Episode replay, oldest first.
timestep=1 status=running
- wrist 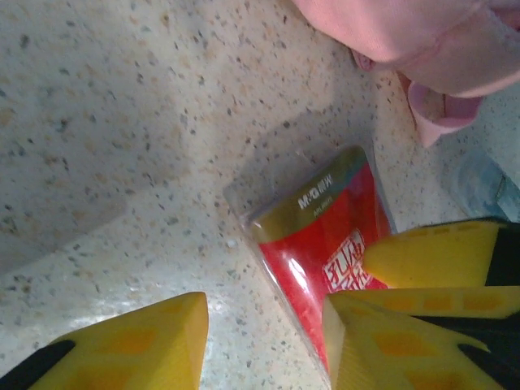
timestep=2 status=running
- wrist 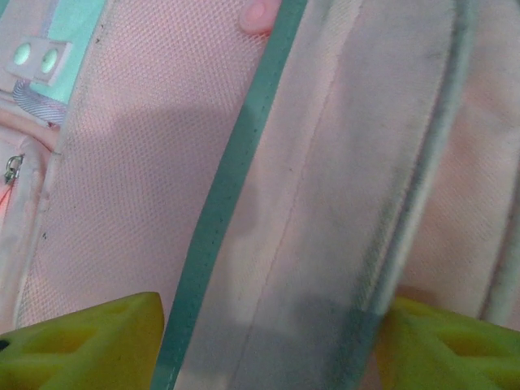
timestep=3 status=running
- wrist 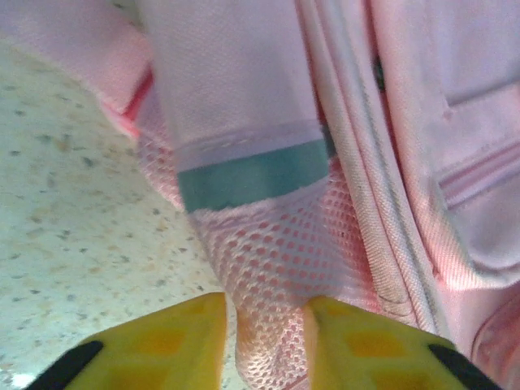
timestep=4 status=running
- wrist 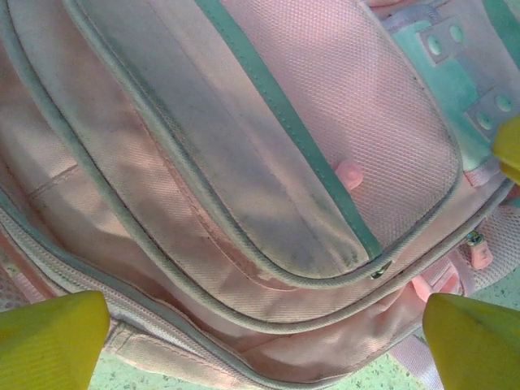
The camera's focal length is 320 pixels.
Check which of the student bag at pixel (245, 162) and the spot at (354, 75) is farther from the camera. the spot at (354, 75)
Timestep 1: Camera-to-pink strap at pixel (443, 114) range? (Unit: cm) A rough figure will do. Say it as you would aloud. twenty-two centimetres
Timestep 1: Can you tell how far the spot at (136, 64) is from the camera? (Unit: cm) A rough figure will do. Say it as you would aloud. twelve centimetres
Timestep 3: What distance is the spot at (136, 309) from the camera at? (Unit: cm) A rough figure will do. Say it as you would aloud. twelve centimetres
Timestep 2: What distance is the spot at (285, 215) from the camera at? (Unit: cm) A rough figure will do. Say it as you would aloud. ten centimetres
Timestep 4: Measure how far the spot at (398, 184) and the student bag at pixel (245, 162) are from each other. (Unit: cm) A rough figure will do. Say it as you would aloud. nine centimetres
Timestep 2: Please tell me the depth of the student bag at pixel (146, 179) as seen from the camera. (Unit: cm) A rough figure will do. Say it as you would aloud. thirteen centimetres
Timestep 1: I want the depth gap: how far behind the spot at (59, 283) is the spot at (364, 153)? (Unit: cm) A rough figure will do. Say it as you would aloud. six centimetres
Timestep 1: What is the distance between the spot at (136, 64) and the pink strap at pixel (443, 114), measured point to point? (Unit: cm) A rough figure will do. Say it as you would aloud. twenty centimetres
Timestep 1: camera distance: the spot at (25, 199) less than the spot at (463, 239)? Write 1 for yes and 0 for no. 1
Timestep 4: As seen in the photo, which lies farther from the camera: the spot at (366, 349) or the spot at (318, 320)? the spot at (366, 349)
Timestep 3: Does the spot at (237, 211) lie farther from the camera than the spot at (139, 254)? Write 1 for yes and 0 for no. 0
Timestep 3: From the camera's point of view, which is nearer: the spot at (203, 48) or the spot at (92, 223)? the spot at (203, 48)
